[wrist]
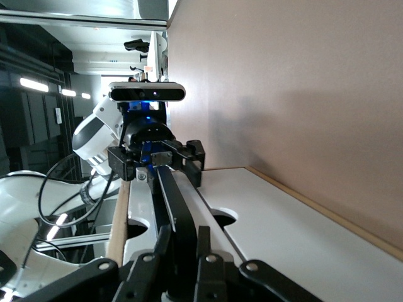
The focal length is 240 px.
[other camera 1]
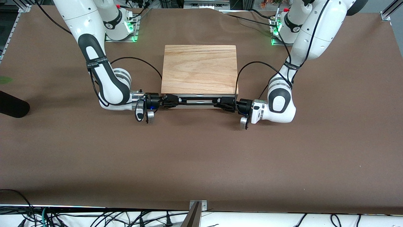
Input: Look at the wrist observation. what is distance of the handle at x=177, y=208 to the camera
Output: 168 millimetres
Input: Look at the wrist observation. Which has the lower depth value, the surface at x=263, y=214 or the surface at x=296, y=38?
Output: the surface at x=263, y=214
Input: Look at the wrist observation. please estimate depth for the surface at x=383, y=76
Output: 176 millimetres
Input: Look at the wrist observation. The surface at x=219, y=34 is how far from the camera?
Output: 500 millimetres
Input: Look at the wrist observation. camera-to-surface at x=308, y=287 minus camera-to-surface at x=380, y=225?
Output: -51 millimetres
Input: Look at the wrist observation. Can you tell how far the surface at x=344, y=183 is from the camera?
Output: 217 millimetres
